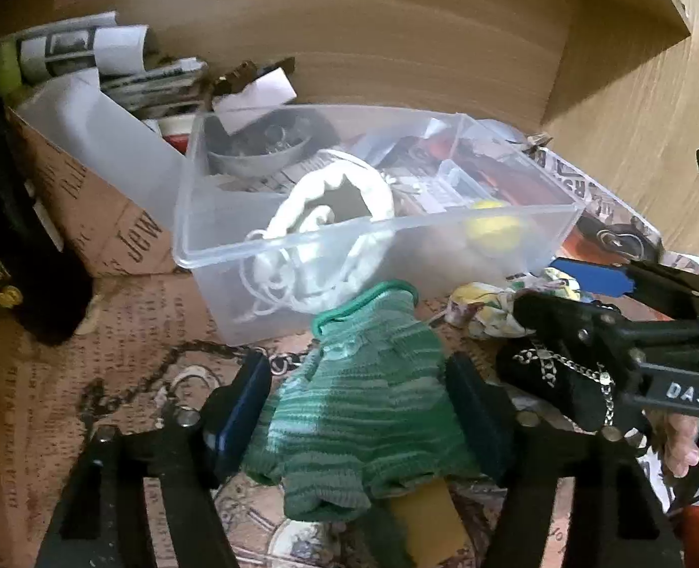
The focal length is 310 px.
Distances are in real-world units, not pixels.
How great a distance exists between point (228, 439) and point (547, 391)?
141 millimetres

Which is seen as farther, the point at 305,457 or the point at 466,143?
the point at 466,143

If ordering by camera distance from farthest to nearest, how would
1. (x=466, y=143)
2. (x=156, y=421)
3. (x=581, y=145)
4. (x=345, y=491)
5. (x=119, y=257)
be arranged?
(x=581, y=145) > (x=466, y=143) > (x=119, y=257) > (x=156, y=421) > (x=345, y=491)

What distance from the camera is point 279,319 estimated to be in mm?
153

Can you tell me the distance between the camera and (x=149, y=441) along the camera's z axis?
64mm

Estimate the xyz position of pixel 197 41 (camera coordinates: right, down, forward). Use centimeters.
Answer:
(-15.8, -24.5, 21.4)

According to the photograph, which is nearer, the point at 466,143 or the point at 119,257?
the point at 119,257

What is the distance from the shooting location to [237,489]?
0.356 ft

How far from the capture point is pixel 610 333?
0.086m

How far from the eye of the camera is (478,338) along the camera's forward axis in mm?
176

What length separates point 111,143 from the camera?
14.7cm

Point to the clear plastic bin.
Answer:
[379, 224]

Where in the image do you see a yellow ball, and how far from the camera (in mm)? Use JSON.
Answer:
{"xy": [492, 226], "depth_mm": 154}

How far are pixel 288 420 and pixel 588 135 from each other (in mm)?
526

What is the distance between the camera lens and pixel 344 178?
0.473ft

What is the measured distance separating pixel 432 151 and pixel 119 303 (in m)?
0.320

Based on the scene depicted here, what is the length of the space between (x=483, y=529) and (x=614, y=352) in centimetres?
9.8

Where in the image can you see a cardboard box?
(86, 193)

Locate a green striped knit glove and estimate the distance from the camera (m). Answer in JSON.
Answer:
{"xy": [363, 406], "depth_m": 0.084}

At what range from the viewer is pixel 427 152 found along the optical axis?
0.304 meters

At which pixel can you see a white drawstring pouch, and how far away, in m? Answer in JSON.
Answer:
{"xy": [319, 233], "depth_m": 0.114}

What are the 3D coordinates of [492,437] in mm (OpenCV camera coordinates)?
(36, 40, 66)
